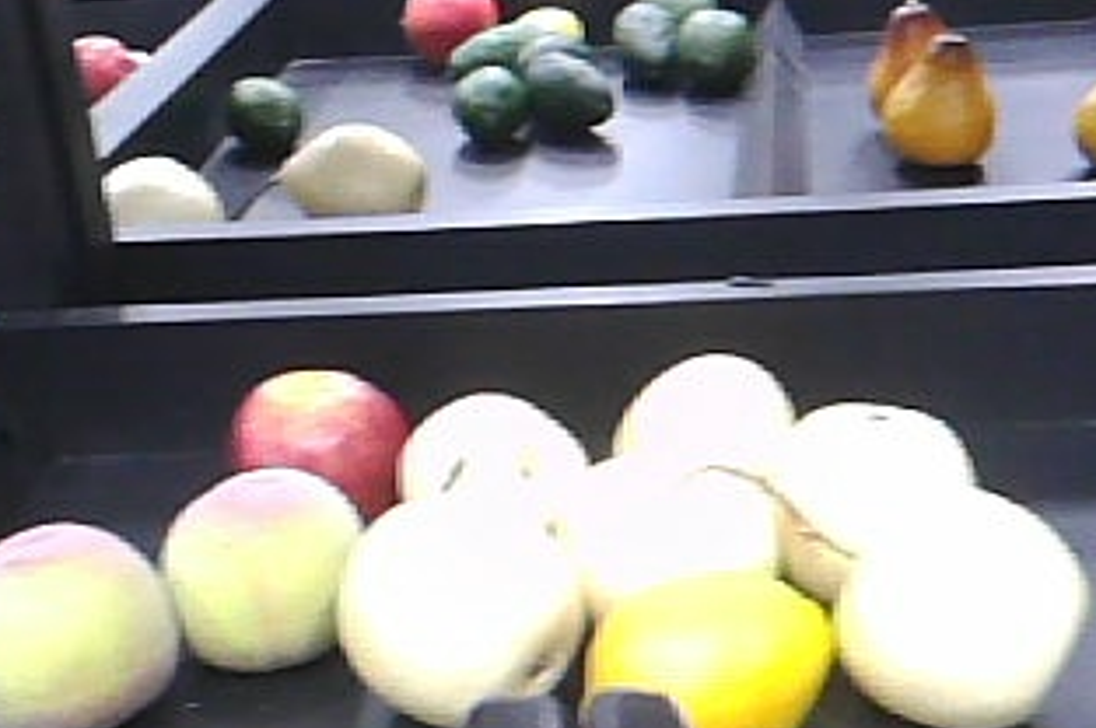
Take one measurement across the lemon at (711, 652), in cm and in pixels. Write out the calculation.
Physical size ~ 7.3 cm
Endpoints: (620, 599), (811, 710)
Apparent size = sqrt((811 - 620)**2 + (710 - 599)**2) = 221 px
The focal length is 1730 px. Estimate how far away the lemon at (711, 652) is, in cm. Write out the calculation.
Distance = focal length * physical size / apparent size = 1730 * 7.3 / 221 = 57.1 cm
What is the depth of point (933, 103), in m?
1.137
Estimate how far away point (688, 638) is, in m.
0.563
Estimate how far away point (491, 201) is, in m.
1.169
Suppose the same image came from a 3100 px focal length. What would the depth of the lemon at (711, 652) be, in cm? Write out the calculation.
Distance = focal length * physical size / apparent size = 3100 * 7.3 / 221 = 102.4 cm
